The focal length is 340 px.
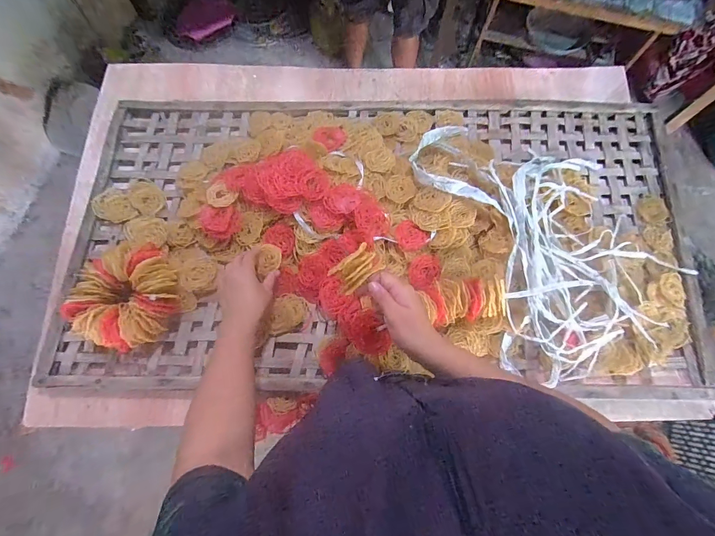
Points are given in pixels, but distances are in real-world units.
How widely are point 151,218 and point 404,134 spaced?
21.07 inches

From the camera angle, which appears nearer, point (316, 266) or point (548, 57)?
point (316, 266)

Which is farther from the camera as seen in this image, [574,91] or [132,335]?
[574,91]

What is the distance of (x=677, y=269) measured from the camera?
633mm

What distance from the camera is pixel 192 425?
37.4 centimetres

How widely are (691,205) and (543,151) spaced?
1.083 metres

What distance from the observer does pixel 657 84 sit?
1380 mm

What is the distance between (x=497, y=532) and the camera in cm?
22.9

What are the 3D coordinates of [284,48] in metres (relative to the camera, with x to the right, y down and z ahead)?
(-0.338, -1.016, 1.586)

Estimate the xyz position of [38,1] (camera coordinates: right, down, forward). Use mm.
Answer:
(-1113, -930, 1196)

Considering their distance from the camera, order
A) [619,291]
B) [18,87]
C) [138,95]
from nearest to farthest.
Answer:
1. [619,291]
2. [138,95]
3. [18,87]

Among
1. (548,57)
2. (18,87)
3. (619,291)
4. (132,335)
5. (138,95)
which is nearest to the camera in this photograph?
(132,335)

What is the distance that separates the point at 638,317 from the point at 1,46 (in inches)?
76.19

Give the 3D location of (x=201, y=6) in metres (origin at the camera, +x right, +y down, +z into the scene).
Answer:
(-0.708, -1.187, 1.558)

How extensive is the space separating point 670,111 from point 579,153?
116.7 cm

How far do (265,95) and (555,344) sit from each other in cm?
77.2

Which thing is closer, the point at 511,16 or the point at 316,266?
the point at 316,266

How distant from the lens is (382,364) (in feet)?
1.866

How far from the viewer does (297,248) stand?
63.9 centimetres

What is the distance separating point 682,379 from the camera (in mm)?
588

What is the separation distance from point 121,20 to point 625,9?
198.0 centimetres

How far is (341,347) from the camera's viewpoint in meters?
0.593

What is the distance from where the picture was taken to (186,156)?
2.358ft
